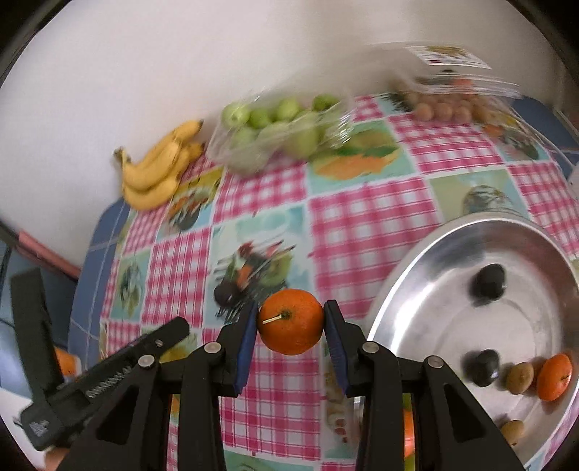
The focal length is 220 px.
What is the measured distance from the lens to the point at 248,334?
0.091 meters

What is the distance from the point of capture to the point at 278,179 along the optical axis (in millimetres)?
250

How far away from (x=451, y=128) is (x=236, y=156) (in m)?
0.270

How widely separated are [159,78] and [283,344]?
418 millimetres

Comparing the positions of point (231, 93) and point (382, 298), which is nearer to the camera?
point (382, 298)

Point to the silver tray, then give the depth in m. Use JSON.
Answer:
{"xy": [409, 275], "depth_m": 0.131}

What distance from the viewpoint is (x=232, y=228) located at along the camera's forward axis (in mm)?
245

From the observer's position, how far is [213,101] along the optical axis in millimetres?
296

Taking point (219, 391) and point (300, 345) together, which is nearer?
point (219, 391)

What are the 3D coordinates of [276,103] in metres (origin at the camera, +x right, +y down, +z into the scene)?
(-0.017, -0.211, 0.274)

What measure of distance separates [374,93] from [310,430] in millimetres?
432

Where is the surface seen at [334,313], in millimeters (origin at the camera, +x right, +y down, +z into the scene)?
(22, 31, 103)

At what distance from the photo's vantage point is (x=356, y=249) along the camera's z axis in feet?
0.600

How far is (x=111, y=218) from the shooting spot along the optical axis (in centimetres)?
45.8

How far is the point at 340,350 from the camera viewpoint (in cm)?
7.8

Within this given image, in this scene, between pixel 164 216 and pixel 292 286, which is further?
pixel 164 216

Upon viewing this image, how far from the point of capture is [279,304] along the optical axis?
0.358 ft

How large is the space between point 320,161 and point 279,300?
0.612ft
